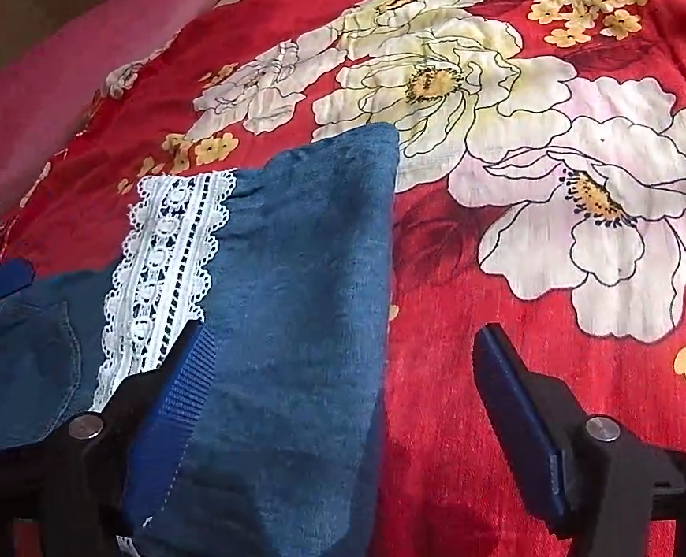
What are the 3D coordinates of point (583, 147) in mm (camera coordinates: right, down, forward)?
(113, -58, 201)

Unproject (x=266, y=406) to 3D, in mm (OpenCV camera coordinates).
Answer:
(-29, 50, 181)

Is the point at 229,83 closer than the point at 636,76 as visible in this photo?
No

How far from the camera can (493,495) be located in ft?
0.461

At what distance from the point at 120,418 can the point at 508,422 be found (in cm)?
7.7

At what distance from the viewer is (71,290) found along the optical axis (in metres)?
0.289

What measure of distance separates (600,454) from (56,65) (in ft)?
2.937

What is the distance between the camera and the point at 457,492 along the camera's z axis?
0.147 meters

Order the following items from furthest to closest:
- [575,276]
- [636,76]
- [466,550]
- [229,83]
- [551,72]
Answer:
[229,83] → [551,72] → [636,76] → [575,276] → [466,550]

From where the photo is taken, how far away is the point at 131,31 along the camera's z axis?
0.729 meters

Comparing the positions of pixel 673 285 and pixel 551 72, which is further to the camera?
pixel 551 72

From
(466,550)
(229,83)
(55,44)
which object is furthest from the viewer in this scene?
(55,44)

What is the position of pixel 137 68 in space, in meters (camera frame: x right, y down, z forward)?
(-0.324, -0.319, 0.653)

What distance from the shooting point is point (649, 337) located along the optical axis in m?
0.144

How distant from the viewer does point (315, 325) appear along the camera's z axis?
0.189 metres

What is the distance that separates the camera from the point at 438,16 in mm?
337

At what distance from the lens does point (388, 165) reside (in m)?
0.220

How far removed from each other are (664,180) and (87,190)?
50.3 cm

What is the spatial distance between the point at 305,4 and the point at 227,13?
0.521 feet

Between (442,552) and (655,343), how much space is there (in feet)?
0.326

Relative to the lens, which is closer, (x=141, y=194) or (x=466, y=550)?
(x=466, y=550)

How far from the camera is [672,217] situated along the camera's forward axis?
162 mm

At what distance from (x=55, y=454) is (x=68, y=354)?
0.232 meters
